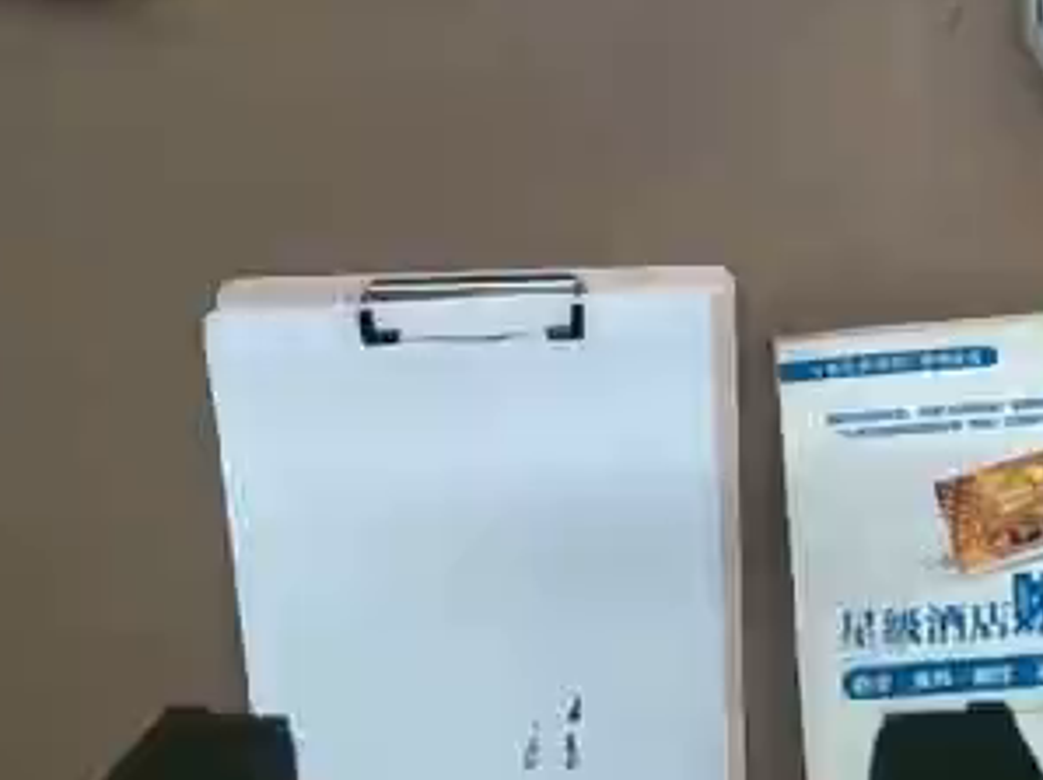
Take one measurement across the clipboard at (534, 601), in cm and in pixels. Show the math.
True span ≈ 22.1 cm
Edges: (239, 609), (736, 597)
Apparent span = √((736 − 239)² + (609 − 597)²) = 497 px
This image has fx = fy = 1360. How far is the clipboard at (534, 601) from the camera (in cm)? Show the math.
Depth = focal length × true span ÷ apparent span = 1360 × 22.1 ÷ 497 = 60.5 cm
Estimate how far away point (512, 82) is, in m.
0.570
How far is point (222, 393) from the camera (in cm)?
58.2
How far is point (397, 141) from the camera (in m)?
0.573
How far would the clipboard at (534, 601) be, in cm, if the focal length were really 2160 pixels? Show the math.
Depth = focal length × true span ÷ apparent span = 2160 × 22.1 ÷ 497 = 96.0 cm
